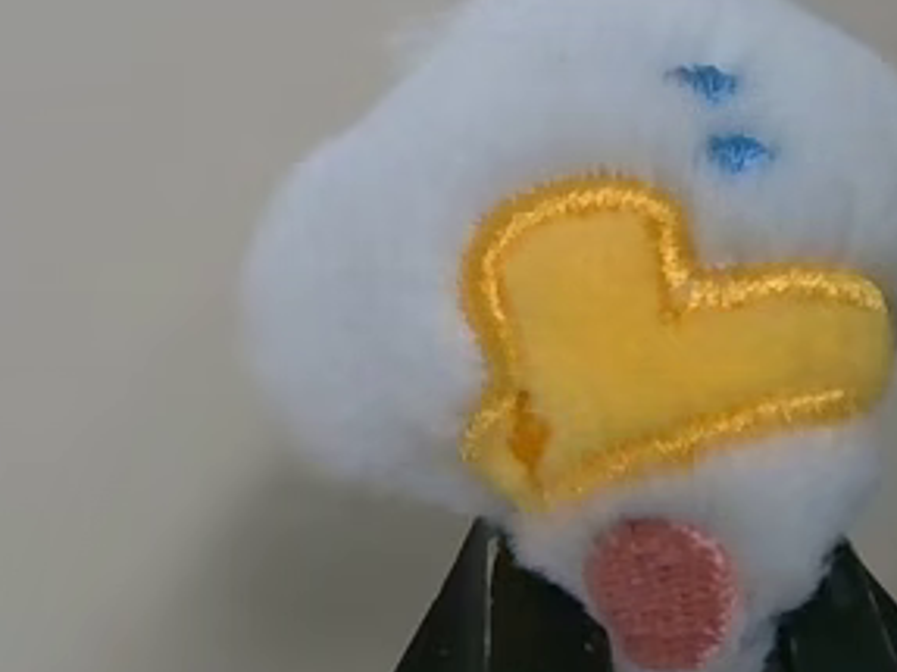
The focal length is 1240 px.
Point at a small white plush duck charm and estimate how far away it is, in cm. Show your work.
Position in the image: (595, 226)
Edges: (249, 264), (860, 506)
Size in pixels = √((860 − 249)² + (506 − 264)²) = 657 px
Real size ≈ 4.3 cm
Depth = focal length × real size / size in pixels = 1240 × 4.3 / 657 = 8.1 cm
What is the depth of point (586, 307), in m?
0.08
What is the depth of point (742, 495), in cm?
7.2
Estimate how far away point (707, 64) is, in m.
0.08
